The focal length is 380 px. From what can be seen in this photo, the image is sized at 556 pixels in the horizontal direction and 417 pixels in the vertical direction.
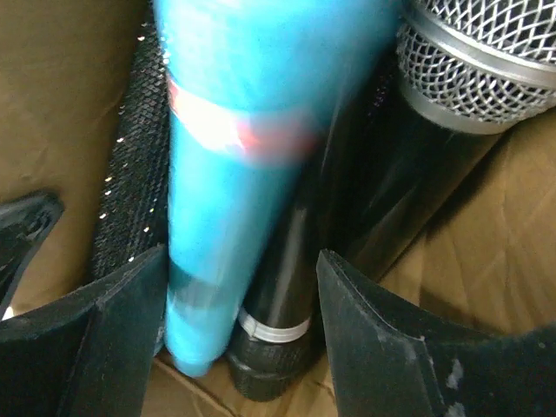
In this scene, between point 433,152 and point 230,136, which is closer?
point 230,136

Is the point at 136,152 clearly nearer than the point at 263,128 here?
No

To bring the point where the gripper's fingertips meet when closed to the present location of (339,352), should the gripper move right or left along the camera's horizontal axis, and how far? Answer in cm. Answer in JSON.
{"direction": "right", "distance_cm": 3.1}

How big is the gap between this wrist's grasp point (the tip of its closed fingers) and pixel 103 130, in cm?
7.6

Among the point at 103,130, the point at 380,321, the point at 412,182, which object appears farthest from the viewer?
the point at 103,130

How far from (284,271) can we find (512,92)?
0.291ft

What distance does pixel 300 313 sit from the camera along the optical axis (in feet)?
0.517

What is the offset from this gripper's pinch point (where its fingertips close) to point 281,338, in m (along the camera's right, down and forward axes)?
(0.015, 0.039, 0.017)

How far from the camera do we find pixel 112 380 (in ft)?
0.283

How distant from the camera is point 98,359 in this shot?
0.259ft

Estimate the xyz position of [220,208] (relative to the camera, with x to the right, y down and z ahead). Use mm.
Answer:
(-17, 0, 111)

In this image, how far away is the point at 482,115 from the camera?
103 mm

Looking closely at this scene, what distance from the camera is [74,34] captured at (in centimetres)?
11.7

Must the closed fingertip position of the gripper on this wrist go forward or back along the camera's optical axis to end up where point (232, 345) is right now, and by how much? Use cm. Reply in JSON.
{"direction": "forward", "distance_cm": 3.3}

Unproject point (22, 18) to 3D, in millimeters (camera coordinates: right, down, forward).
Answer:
(-73, -54, 103)

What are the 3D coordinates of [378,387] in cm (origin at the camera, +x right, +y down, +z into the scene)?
(1.9, 3.4, 7.3)

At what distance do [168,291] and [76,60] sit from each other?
0.091 m

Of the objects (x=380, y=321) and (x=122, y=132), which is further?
(x=122, y=132)

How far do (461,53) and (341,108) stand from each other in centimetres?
3.0

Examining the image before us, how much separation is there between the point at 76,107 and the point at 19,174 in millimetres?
32

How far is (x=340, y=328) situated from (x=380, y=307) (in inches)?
0.82

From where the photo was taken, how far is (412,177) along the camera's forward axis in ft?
0.411

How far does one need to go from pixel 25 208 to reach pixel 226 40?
108 mm

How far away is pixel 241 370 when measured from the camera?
0.185 metres

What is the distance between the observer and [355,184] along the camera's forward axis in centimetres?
13.5

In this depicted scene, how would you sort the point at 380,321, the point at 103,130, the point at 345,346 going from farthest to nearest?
the point at 103,130, the point at 345,346, the point at 380,321

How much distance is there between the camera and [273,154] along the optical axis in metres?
0.100
